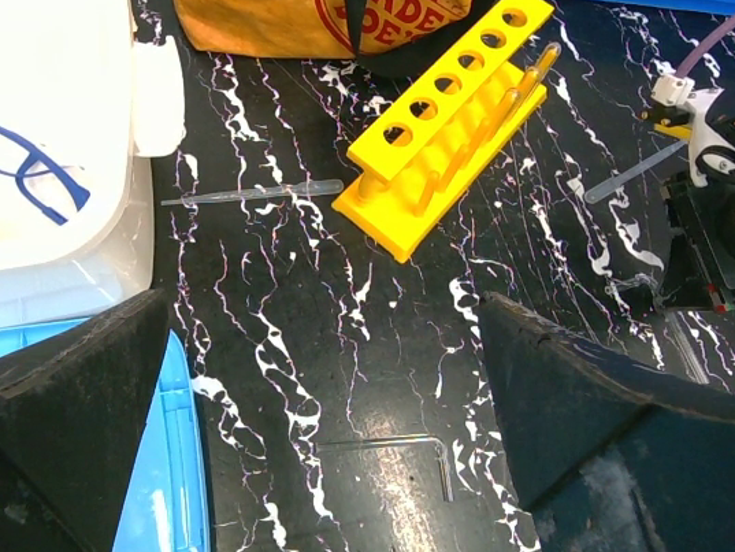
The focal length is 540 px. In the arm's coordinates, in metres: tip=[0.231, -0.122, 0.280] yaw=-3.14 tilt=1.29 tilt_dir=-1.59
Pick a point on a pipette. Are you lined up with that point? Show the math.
Pipette: pixel (333, 186)
Where the gripper would land if it went straight down: (294, 409)
Error right in the image ≈ 0.026 m
Error up in the image ≈ 0.182 m
Image right, in the arm's axes = (cos(yaw), sin(yaw)) = (cos(-3.14), sin(-3.14)) = (-1.000, -0.002)
Image up, in the arm's axes = (-sin(yaw), cos(yaw)) = (0.002, -1.000)
Move = error right * image right + error up * image up = 0.026 * (-1.000, -0.002) + 0.182 * (0.002, -1.000) = (-0.026, -0.182) m
New position = tip + move = (0.231, -0.122) + (-0.026, -0.182) = (0.205, -0.304) m
Length of the move = sqrt((-0.026)^2 + (-0.182)^2) = 0.184 m
Lined up (within 0.02 m)? 0.184 >= 0.02, so no
